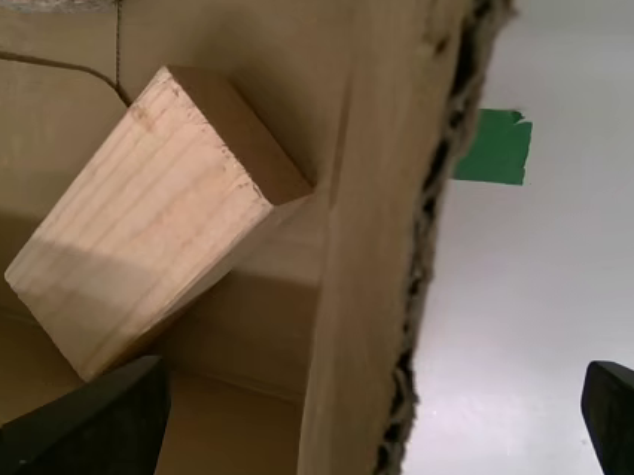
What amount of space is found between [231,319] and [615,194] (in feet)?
0.53

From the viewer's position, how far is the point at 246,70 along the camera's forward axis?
232 mm

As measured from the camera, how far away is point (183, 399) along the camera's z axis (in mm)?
247

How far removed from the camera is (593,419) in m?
0.10

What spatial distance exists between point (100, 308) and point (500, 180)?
164mm

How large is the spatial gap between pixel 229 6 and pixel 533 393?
0.19 m

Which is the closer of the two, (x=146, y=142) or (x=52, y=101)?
(x=146, y=142)

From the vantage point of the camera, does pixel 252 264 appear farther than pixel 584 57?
Yes

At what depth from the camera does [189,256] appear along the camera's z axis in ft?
0.70

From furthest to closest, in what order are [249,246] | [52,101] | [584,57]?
1. [52,101]
2. [249,246]
3. [584,57]

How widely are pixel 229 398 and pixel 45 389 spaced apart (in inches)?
3.04

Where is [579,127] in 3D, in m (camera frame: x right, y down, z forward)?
(0.091, -0.038, 0.201)

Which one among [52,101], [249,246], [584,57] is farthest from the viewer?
[52,101]

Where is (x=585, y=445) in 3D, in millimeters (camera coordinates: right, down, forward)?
(108, 83, 224)

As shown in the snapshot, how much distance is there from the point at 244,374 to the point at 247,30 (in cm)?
14.5

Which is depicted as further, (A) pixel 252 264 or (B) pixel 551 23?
(A) pixel 252 264

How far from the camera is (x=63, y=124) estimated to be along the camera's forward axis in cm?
26.6

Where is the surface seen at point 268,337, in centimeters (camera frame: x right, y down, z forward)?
(-2.1, 4.4, 25.4)

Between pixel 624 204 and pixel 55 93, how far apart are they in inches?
9.35

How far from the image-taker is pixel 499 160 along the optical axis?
0.698ft

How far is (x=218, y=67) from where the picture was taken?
0.773 feet

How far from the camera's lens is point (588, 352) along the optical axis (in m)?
0.22

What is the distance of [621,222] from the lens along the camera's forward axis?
7.98 inches
